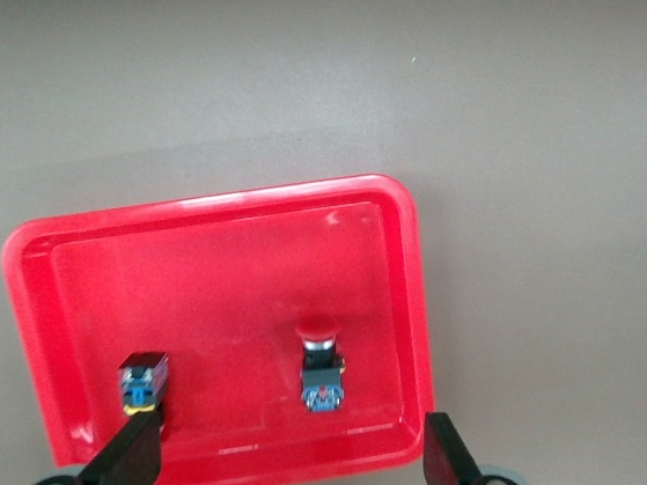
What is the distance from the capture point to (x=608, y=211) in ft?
1.343

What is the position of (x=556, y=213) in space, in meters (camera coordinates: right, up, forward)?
(0.211, 0.026, 0.406)

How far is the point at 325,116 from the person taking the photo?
14.87 inches

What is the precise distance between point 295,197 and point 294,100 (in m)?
0.084

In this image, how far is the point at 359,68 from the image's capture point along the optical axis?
37.4 cm

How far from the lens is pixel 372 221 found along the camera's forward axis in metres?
0.393

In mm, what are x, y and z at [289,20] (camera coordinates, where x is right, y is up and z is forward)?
(-27, 179, 364)

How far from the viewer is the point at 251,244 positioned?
388 millimetres

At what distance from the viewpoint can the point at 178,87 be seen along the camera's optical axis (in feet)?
1.200

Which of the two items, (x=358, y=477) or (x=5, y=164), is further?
(x=358, y=477)

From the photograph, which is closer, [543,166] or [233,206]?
[233,206]

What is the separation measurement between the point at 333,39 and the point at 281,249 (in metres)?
0.179

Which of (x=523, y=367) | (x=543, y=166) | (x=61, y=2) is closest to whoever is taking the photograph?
(x=61, y=2)

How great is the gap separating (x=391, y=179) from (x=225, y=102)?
5.93 inches

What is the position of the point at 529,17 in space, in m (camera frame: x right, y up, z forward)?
(0.173, 0.188, 0.378)

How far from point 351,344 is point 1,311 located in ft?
1.007

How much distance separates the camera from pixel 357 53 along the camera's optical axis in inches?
14.65

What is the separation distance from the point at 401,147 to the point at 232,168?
0.145 m

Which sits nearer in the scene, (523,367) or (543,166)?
(543,166)

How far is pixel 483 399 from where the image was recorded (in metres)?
0.428

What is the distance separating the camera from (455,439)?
0.129 m

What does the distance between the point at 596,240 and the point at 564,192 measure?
56 mm

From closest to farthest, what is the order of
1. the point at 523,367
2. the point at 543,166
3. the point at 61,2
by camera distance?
the point at 61,2, the point at 543,166, the point at 523,367
